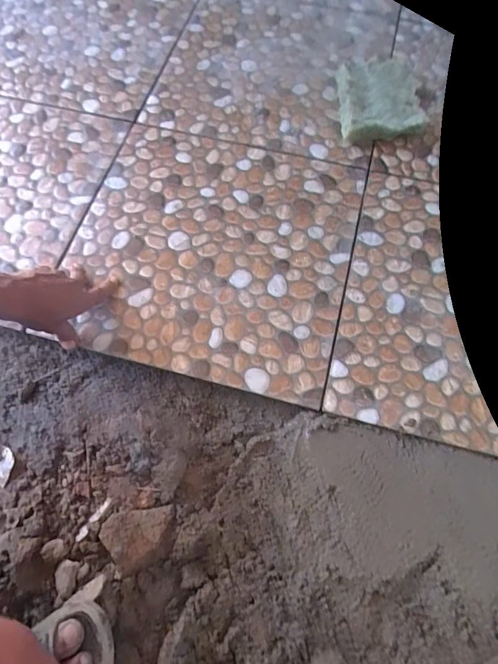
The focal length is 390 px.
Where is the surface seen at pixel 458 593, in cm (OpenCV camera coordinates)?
(22.2, 27.6, 41.8)

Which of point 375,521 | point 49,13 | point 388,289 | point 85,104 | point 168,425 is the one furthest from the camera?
point 49,13

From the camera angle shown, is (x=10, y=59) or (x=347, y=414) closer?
(x=347, y=414)

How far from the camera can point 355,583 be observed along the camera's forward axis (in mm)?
418

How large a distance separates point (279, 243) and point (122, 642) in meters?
0.526

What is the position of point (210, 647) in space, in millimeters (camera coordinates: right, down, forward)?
(-40, 331, 414)

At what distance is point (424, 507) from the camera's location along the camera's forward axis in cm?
45.3

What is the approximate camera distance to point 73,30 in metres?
0.753

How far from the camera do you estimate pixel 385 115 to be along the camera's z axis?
2.103ft

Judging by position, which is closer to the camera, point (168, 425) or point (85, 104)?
point (168, 425)

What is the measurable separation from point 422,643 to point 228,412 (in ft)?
1.031

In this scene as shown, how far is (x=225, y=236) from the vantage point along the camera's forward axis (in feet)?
1.898

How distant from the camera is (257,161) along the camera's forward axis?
64.1 centimetres

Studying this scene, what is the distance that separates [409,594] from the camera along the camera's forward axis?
0.420 m

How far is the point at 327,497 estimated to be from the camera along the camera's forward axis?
1.498 ft

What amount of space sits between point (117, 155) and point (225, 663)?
2.280 feet

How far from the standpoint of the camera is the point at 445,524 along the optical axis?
0.446 metres

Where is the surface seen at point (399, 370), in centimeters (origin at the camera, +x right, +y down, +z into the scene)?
(19.4, 5.0, 50.9)

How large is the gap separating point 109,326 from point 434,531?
468 mm

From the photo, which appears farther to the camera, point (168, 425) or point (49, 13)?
point (49, 13)

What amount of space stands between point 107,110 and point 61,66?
0.145m

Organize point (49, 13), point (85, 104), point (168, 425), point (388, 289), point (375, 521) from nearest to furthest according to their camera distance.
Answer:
point (375, 521) → point (168, 425) → point (388, 289) → point (85, 104) → point (49, 13)

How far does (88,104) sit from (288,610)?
2.616 feet
